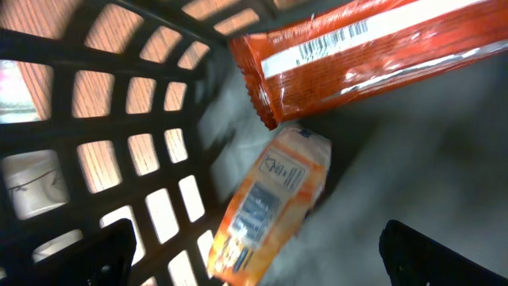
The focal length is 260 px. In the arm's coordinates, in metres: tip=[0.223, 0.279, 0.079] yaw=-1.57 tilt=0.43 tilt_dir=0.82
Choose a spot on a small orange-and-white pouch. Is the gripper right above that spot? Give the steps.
Small orange-and-white pouch: at (273, 198)
Where the gripper would land: (263, 219)
Gap right in the image ~ 0.004 m
Gap up in the image ~ 0.009 m
Image right, in the arm's axes = (cos(yaw), sin(yaw)) = (cos(-1.57), sin(-1.57)) = (0.001, -1.000)
Image up, in the arm's axes = (-sin(yaw), cos(yaw)) = (1.000, 0.001)
Move = gap right * image right + gap up * image up = 0.004 * (0.001, -1.000) + 0.009 * (1.000, 0.001) = (0.009, -0.004) m
Goal = tip + move = (0.223, 0.279) + (0.009, -0.004) = (0.232, 0.275) m
Length of the move = sqrt(0.009**2 + (-0.004)**2) = 0.010 m
Lined up (within 0.02 m)? 0.010 < 0.02, so yes
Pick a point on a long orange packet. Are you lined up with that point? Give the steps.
Long orange packet: at (365, 44)
Where the gripper would land: (263, 219)
Gap right in the image ~ 0.037 m
Gap up in the image ~ 0.074 m
Image right, in the arm's axes = (cos(yaw), sin(yaw)) = (cos(-1.57), sin(-1.57)) = (0.001, -1.000)
Image up, in the arm's axes = (-sin(yaw), cos(yaw)) = (1.000, 0.001)
Move = gap right * image right + gap up * image up = 0.037 * (0.001, -1.000) + 0.074 * (1.000, 0.001) = (0.074, -0.037) m
Goal = tip + move = (0.223, 0.279) + (0.074, -0.037) = (0.297, 0.242) m
Length of the move = sqrt(0.074**2 + (-0.037)**2) = 0.083 m
Lined up (within 0.02 m)? 0.083 >= 0.02, so no
